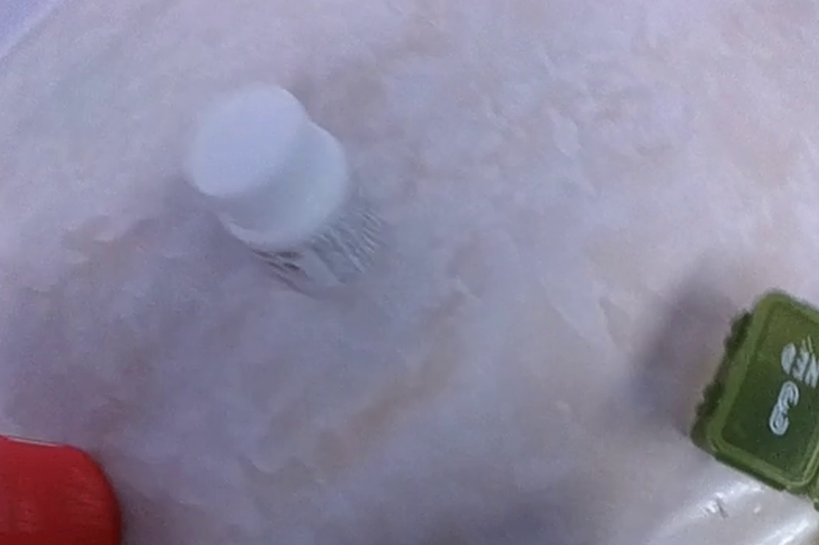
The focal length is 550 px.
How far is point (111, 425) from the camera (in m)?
0.155
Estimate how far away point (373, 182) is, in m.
0.164
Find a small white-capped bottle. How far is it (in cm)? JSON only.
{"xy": [270, 169], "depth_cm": 10.1}
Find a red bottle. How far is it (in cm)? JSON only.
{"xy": [36, 506], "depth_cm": 11.2}
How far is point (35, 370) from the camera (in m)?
0.165
